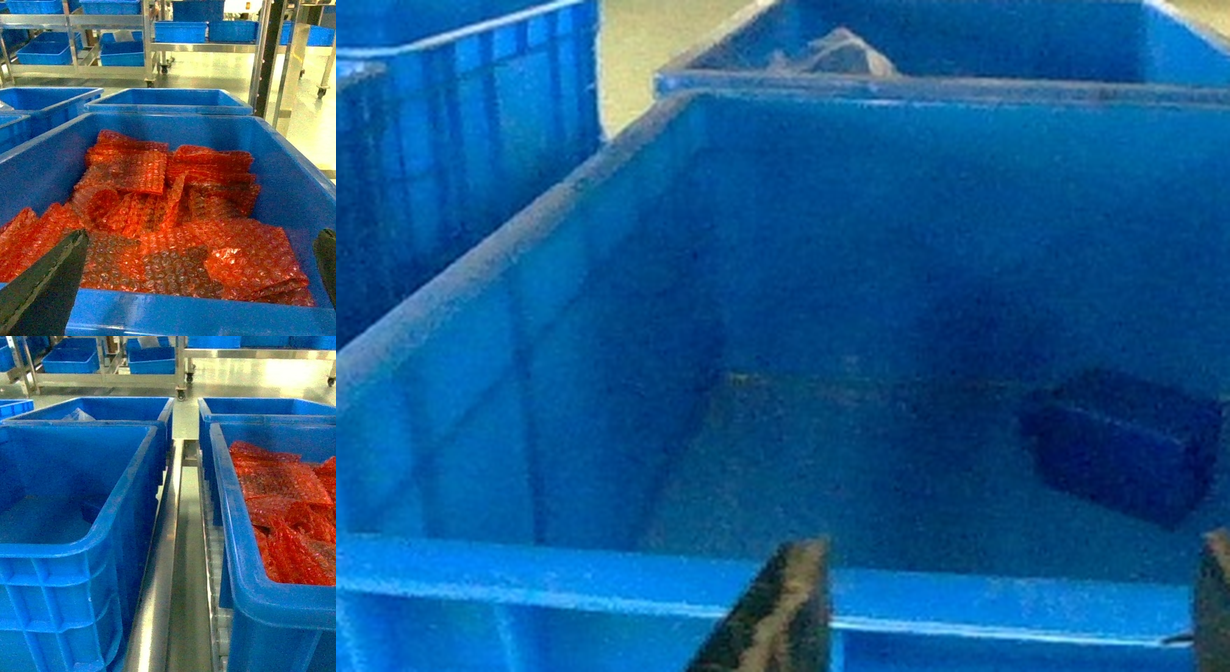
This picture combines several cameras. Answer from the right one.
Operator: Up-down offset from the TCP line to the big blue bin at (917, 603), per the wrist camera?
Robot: down 5.2 centimetres
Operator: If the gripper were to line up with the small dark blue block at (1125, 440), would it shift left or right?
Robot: right
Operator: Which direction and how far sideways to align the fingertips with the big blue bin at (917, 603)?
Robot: left 0.7 centimetres
